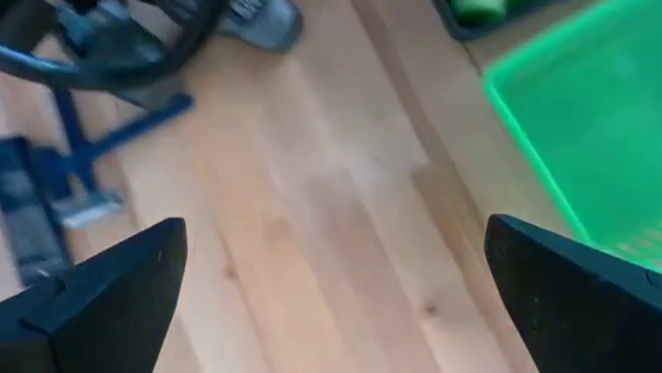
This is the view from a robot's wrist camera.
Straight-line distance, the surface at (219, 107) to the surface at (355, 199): 102 mm.
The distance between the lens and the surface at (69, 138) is 286 mm.
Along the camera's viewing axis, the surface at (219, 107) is 276 mm out.
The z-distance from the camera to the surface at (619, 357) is 74 mm.
